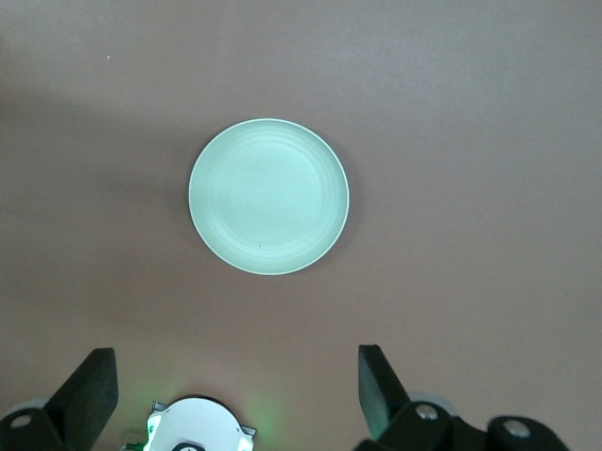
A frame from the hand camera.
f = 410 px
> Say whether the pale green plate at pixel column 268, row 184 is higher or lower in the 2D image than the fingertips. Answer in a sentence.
In the 2D image, the pale green plate at pixel column 268, row 184 appears higher than the fingertips.
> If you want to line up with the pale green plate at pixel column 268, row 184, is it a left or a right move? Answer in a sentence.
To bring the tool in line with the pale green plate at pixel column 268, row 184, nudge it right.
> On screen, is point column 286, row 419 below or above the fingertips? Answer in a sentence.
Point column 286, row 419 appears below the fingertips in the photo.
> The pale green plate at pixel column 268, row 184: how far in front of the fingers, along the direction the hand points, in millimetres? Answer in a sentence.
The fingertips would draw level with the pale green plate at pixel column 268, row 184 after a forward move of 432 millimetres.
